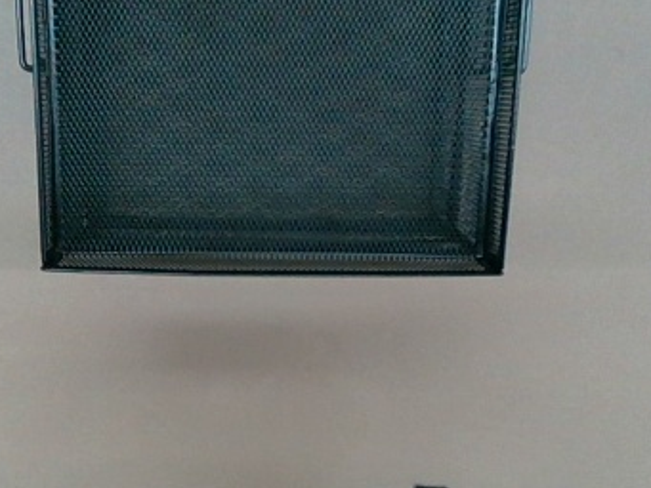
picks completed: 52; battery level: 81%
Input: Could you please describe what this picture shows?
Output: The picture shows an empty, dark metal mesh tray with wire handles at its sides, resting on a plain pale surface, with a small dark object just visible at the bottom edge.
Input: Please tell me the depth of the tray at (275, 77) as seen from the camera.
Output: roughly 51.6 centimetres
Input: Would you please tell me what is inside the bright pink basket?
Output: The basket is actually dark, nearly black, rather than bright pink, and it looks empty.
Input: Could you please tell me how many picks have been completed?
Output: So far, 52 picks have been completed.
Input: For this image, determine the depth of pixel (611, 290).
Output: roughly 57.9 centimetres
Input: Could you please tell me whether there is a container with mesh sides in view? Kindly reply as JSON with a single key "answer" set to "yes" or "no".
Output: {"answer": "yes"}
